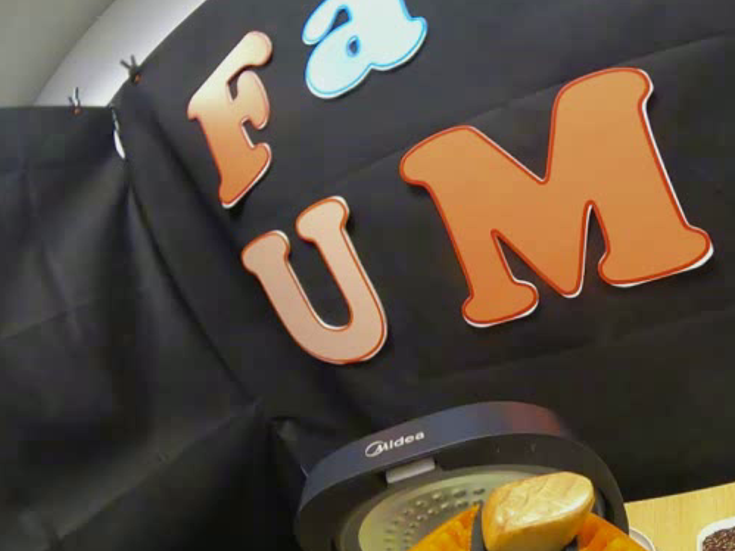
what is distance of the wooden spoon seen at (535, 514) to the camera
The estimated depth of the wooden spoon seen at (535, 514) from the camera is 0.100 meters.
What's the range from the camera to point (449, 330)?
Along the camera's viewing axis, point (449, 330) is 0.723 meters out.
So how far away from us is point (411, 407) in this picture?
Along the camera's viewing axis, point (411, 407) is 0.838 meters out.
Depth to point (535, 18), please.
Relative to the camera, point (535, 18) sits at a depth of 0.539 meters.
Am I right that point (212, 214) is closer to the camera than point (516, 204), or not?
no
